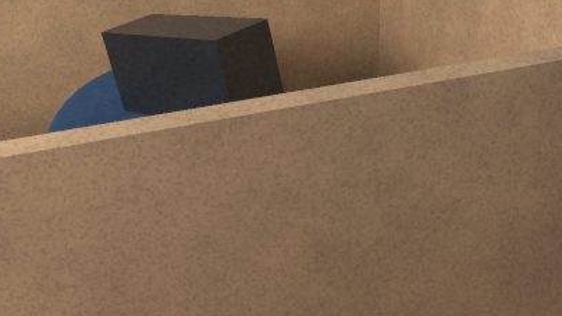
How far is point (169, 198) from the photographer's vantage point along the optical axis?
403 millimetres

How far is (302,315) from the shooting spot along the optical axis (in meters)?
0.47

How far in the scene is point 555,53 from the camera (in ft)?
1.40

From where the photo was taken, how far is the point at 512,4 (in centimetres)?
55.2

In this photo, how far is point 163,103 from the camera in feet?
2.09

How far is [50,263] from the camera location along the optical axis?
15.98 inches

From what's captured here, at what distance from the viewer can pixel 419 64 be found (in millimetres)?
742
